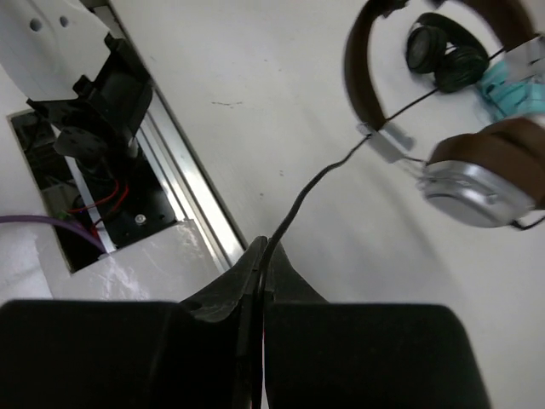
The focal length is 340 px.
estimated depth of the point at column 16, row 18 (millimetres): 195
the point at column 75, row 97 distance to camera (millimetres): 237
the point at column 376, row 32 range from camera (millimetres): 574
